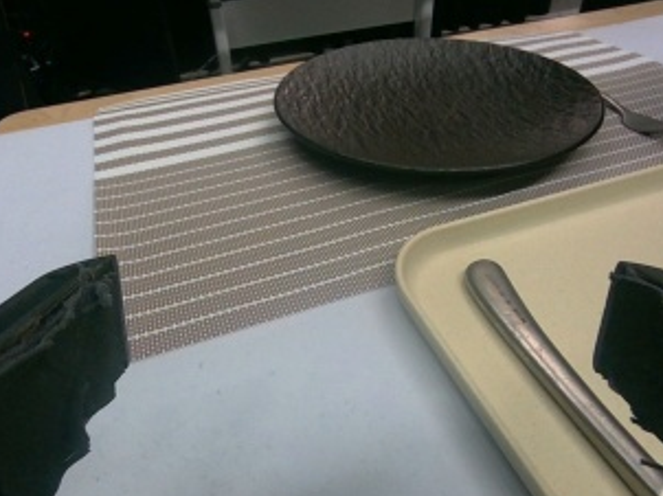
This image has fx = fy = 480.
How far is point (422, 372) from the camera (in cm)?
17.9
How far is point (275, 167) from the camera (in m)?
0.295
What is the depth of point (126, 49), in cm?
149.2
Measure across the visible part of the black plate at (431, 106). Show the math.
Actual size ≈ 20.0 cm
Edges: (275, 106), (602, 106)
Size in pixels = 602 − 275 = 327 px
